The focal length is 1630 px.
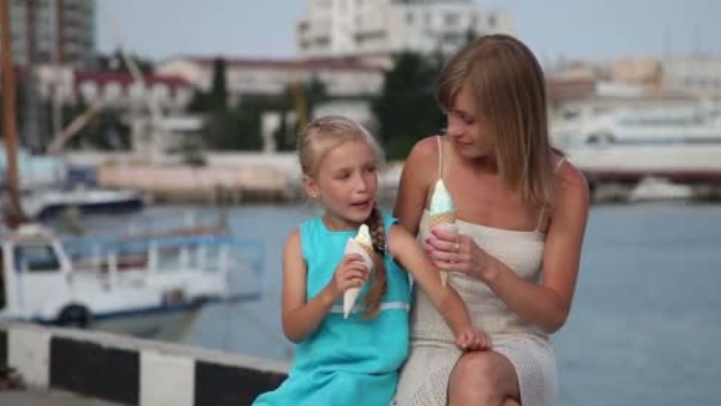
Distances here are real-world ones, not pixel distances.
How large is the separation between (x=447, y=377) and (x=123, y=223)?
5278cm

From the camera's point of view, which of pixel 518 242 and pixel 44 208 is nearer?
pixel 518 242

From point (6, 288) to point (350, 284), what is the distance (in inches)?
630

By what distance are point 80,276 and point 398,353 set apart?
17.2 metres

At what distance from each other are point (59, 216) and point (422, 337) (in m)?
47.8

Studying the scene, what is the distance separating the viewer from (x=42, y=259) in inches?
748

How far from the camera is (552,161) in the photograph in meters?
3.13

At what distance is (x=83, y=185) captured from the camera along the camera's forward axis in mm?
64874

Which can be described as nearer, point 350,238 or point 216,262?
point 350,238

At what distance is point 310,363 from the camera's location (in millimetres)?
3104

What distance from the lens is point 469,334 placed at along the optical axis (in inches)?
116

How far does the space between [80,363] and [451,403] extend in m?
3.15

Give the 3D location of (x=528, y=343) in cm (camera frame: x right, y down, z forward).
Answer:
(31, 26, 305)

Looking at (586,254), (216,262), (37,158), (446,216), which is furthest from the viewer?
(37,158)

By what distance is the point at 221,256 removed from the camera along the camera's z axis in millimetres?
22115

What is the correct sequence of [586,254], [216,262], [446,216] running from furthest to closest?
[586,254] → [216,262] → [446,216]

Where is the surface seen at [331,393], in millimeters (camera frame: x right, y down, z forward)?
(-55, 356, 3044)

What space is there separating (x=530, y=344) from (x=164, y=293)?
18.1m

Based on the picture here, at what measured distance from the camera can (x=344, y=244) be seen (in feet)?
10.2

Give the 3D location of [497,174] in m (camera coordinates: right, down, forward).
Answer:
(0.26, -0.05, 3.15)

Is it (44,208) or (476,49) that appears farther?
(44,208)

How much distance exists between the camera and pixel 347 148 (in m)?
3.08

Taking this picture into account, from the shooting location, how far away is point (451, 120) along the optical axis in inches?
121
